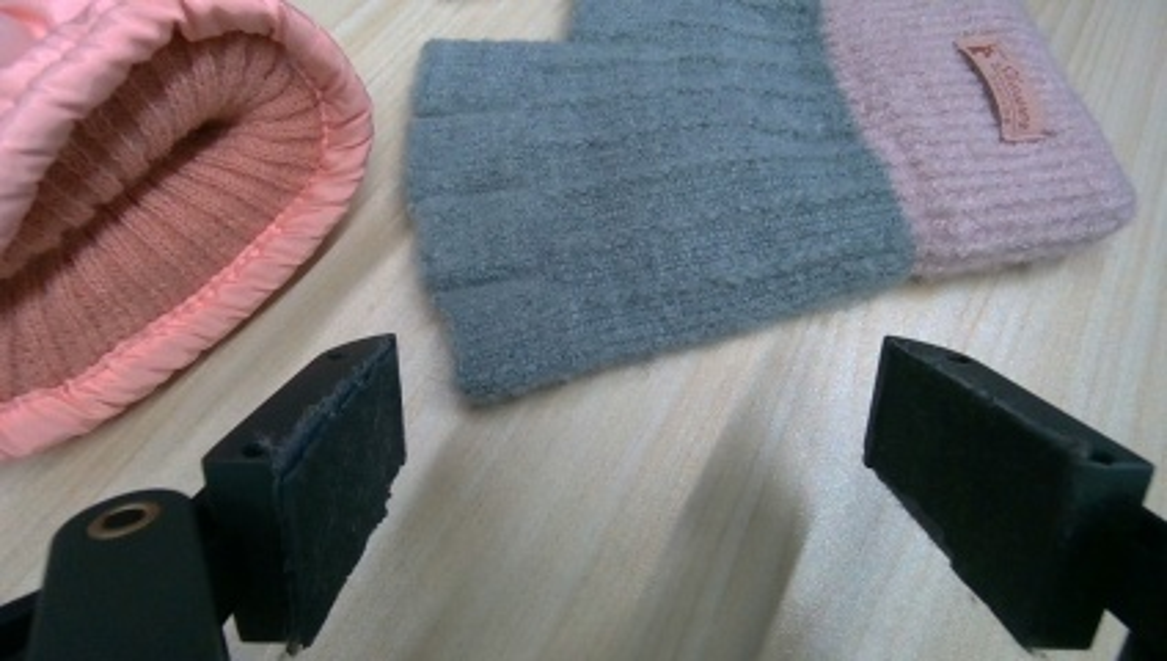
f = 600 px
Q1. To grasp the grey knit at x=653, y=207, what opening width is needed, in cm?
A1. About 10.5 centimeters.

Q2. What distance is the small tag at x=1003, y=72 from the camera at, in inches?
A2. 5.8 inches from the camera.

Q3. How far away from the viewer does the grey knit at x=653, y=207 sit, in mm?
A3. It's roughly 131 millimeters from the lens.

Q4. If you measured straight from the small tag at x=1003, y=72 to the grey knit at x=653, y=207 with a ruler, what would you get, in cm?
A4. roughly 9.9 centimeters

